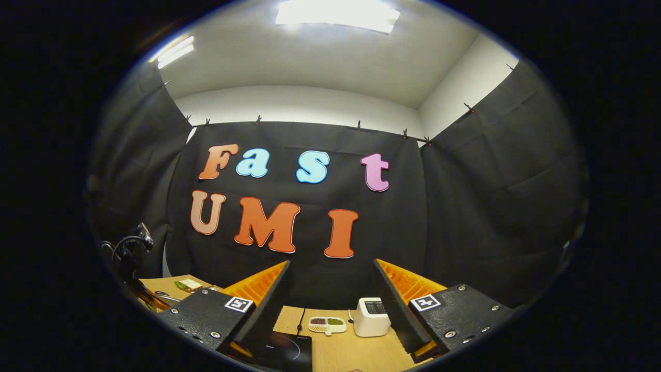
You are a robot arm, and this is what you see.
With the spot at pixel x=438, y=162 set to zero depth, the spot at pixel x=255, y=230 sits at -0.111 m.
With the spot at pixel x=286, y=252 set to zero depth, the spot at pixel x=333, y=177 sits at 0.121 m.
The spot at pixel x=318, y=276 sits 0.671 m from the camera.
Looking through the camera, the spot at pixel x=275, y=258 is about 0.676 m away.
